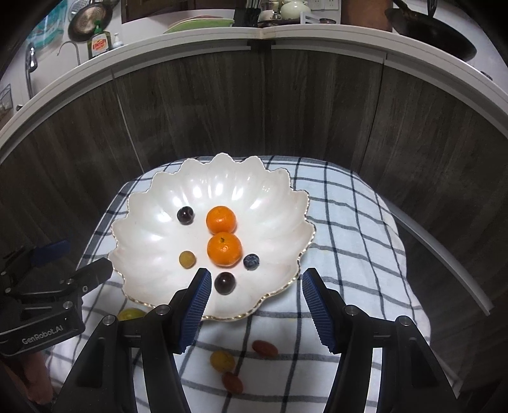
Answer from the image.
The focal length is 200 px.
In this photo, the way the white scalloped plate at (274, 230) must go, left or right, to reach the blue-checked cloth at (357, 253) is right.
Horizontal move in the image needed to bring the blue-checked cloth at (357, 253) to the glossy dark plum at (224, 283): left.
